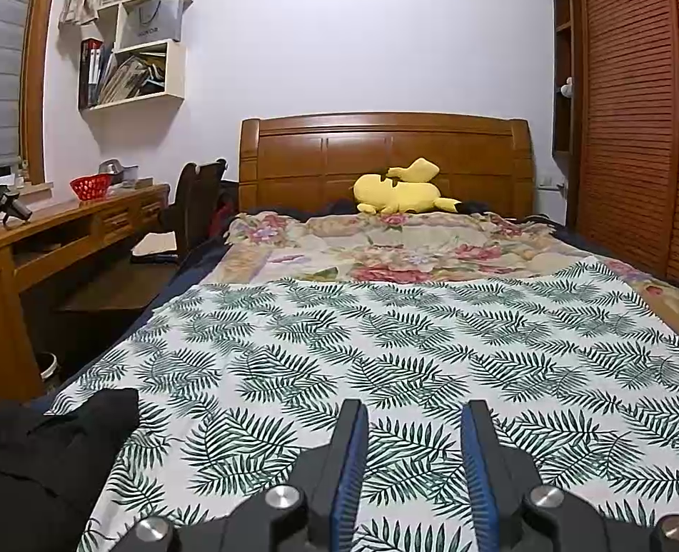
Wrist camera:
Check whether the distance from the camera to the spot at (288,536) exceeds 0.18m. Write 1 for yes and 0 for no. 0
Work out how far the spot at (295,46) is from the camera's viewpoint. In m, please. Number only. 2.06
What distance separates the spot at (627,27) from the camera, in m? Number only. 1.21
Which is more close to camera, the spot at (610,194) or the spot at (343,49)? spot at (610,194)
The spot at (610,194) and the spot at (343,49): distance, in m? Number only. 1.47
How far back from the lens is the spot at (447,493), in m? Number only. 0.43
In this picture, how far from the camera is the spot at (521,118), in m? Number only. 2.11
